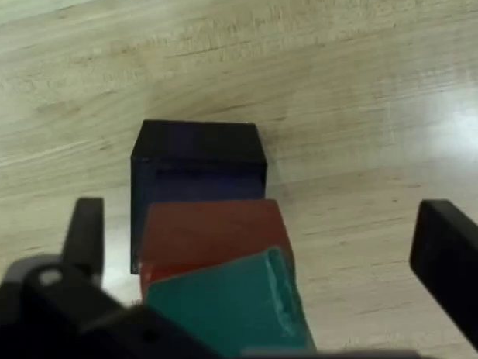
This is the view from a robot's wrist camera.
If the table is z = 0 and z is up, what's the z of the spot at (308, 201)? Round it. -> approximately 0 cm
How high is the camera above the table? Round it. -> approximately 33 cm
